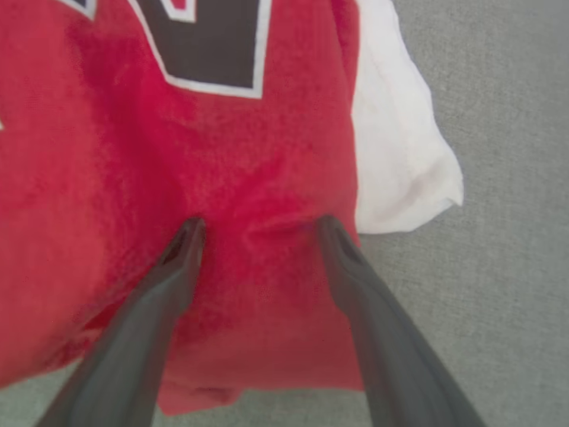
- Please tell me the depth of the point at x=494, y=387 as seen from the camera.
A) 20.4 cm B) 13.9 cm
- B) 13.9 cm
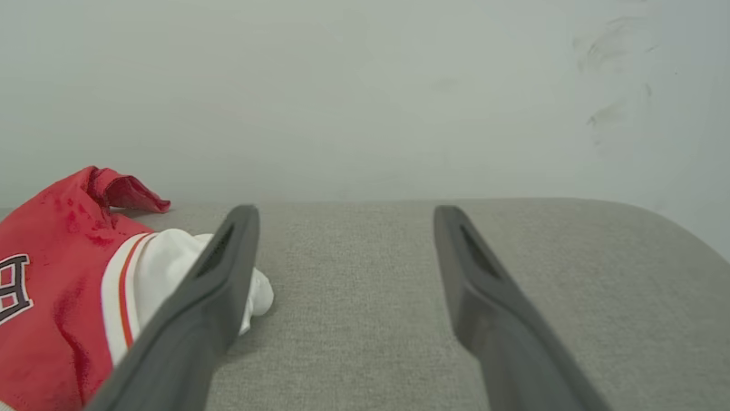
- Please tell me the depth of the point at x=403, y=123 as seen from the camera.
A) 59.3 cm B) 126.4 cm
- A) 59.3 cm
